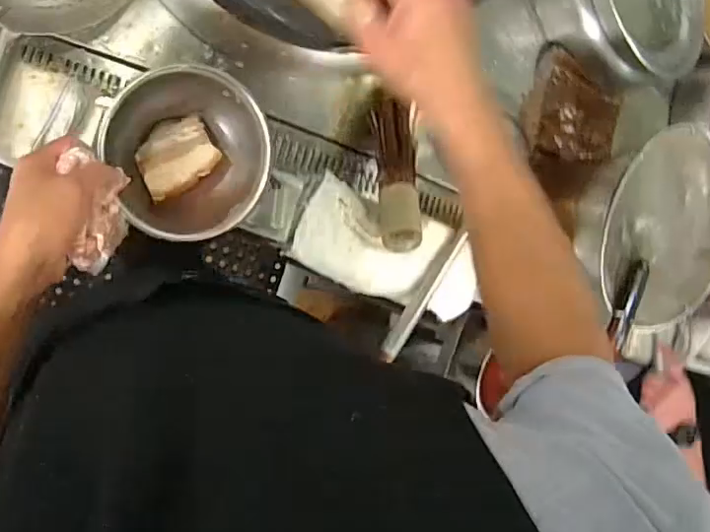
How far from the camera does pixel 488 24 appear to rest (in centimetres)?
96.1

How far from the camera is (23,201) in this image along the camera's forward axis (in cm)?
40.7

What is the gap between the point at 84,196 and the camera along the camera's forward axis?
434mm

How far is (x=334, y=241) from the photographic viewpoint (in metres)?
0.763

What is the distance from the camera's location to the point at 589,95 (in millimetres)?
1041

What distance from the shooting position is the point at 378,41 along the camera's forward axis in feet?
1.427

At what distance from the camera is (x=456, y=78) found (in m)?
0.425

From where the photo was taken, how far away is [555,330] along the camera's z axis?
0.468 m

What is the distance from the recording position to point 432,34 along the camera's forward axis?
0.412 metres
